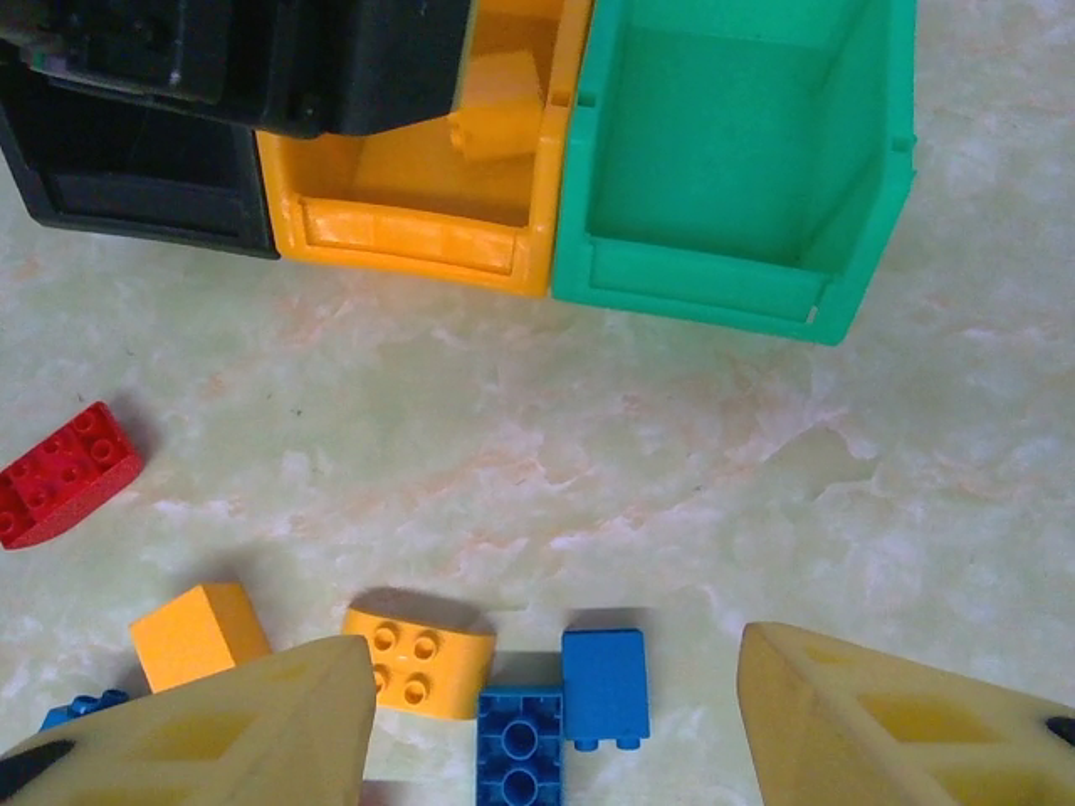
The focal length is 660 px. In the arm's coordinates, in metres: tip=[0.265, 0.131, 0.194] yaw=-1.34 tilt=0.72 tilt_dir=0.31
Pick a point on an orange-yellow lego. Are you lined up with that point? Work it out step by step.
Orange-yellow lego: pixel (417, 660)
Going straight down, the gripper lands at: (585, 617)
Gap right in the picture ≈ -0.064 m
Gap up in the picture ≈ -0.013 m
Picture right, in the arm's axes = (cos(yaw), sin(yaw)) = (cos(-1.34), sin(-1.34)) = (0.229, -0.973)
Picture up, in the arm's axes = (-sin(yaw), cos(yaw)) = (0.973, 0.229)
Move = gap right * picture right + gap up * picture up = -0.064 * (0.229, -0.973) + (-0.013) * (0.973, 0.229) = (-0.027, 0.059) m
Target = tip + move = (0.265, 0.131) + (-0.027, 0.059) = (0.238, 0.190) m
Length of the move = sqrt((-0.027)^2 + 0.059^2) = 0.065 m
Lined up (within 0.02 m)? 0.065 >= 0.02, so no
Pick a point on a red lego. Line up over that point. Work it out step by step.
Red lego: pixel (64, 474)
Going straight down, the gripper lands at: (585, 617)
Gap right in the picture ≈ -0.216 m
Gap up in the picture ≈ 0.063 m
Picture right, in the arm's axes = (cos(yaw), sin(yaw)) = (cos(-1.34), sin(-1.34)) = (0.229, -0.973)
Picture up, in the arm's axes = (-sin(yaw), cos(yaw)) = (0.973, 0.229)
Move = gap right * picture right + gap up * picture up = -0.216 * (0.229, -0.973) + 0.063 * (0.973, 0.229) = (0.012, 0.225) m
Target = tip + move = (0.265, 0.131) + (0.012, 0.225) = (0.277, 0.356) m
Length of the move = sqrt(0.012^2 + 0.225^2) = 0.225 m
Already lined up (within 0.02 m)? 0.225 >= 0.02, so no
